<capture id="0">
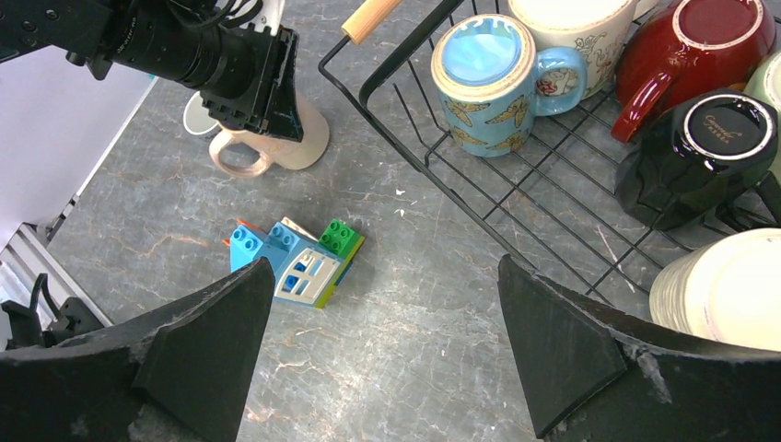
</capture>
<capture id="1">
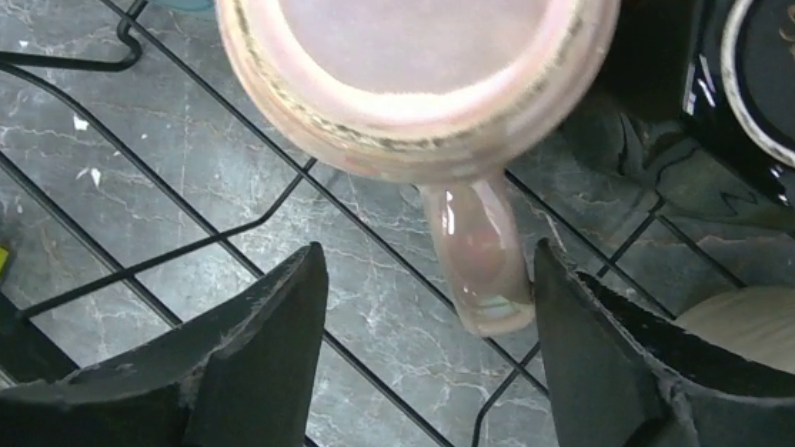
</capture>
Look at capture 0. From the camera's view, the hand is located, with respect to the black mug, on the left.
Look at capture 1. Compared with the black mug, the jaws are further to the left in the image.
